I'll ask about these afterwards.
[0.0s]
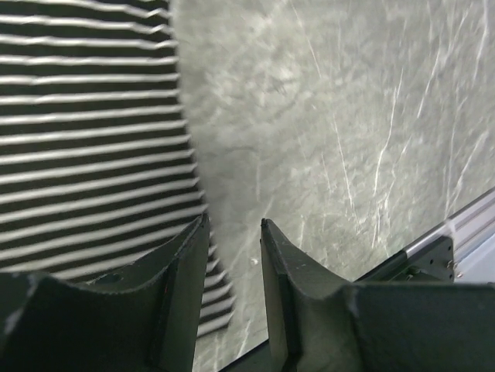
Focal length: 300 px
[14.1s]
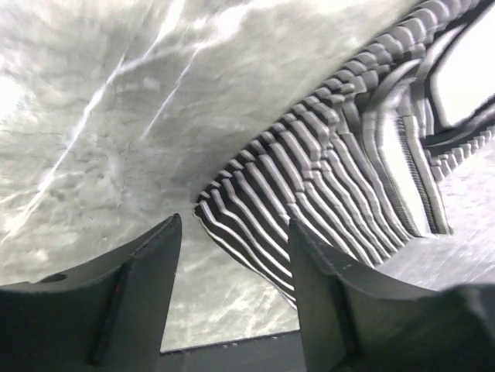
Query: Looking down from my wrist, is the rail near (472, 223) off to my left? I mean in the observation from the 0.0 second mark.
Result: No.
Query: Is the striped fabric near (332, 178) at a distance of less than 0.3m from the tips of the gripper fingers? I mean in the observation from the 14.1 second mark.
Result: Yes.
